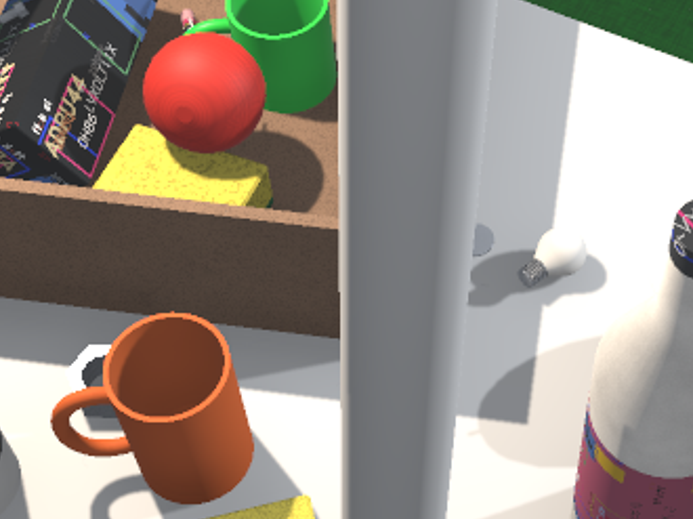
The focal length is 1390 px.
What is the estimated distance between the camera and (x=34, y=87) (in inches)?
34.93

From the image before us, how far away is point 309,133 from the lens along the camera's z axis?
96.9 cm

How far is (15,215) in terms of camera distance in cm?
82.9

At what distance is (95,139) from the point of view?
36.17 inches

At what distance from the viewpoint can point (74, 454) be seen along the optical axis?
846 millimetres

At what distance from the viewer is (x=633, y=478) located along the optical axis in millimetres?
657

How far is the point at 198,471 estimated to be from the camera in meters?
0.79

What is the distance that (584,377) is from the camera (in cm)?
85.0

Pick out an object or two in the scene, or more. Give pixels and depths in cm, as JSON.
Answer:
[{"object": "mug", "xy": [280, 11], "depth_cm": 99.0}, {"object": "box", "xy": [57, 64], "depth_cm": 90.7}]
